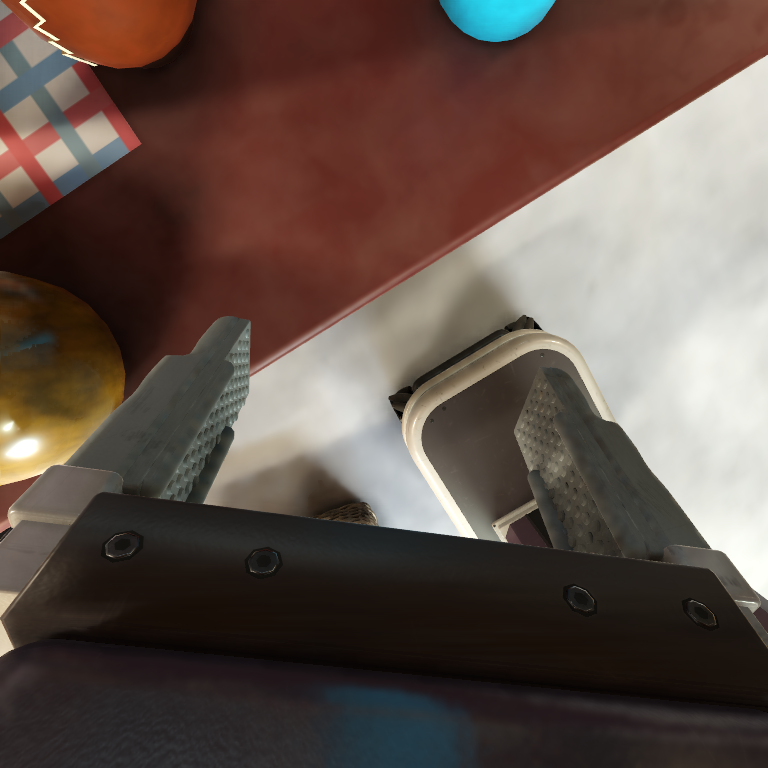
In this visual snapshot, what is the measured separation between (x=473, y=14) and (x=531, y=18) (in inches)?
1.35

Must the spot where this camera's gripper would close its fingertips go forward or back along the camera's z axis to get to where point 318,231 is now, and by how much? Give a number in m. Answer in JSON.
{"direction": "forward", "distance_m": 0.149}

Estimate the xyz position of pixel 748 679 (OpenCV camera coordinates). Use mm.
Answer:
(45, 37, 56)

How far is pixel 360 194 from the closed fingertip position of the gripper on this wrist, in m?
0.19

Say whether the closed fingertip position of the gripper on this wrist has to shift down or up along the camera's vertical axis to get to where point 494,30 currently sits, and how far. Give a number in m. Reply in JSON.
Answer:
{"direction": "up", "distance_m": 0.209}

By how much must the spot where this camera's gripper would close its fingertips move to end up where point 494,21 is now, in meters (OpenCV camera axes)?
(0.061, -0.207, 0.106)

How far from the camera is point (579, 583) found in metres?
0.06

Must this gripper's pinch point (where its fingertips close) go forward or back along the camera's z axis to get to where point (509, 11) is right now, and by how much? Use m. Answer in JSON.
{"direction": "forward", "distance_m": 0.095}

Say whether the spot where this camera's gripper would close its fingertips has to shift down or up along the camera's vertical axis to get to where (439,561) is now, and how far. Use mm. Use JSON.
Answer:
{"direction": "down", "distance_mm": 27}

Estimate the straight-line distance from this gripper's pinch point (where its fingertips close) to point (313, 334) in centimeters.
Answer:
17.7

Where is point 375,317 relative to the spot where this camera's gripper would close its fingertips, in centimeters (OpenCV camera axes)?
(-2.3, -16.0, 94.1)

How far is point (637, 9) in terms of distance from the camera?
284mm

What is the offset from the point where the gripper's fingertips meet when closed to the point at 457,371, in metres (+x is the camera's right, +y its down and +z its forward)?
(0.155, -0.025, 0.808)

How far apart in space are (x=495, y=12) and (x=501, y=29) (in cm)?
1.7

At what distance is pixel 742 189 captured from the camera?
1.08m

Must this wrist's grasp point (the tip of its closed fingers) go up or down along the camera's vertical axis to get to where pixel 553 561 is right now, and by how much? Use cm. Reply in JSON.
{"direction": "down", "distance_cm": 2.8}

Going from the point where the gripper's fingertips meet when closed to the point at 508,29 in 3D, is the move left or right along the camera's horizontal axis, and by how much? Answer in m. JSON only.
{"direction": "right", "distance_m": 0.071}

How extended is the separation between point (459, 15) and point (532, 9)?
43 mm

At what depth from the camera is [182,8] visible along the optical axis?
22.6 cm

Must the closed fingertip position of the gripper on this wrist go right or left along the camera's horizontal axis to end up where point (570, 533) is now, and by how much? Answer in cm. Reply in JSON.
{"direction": "right", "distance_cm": 4.5}
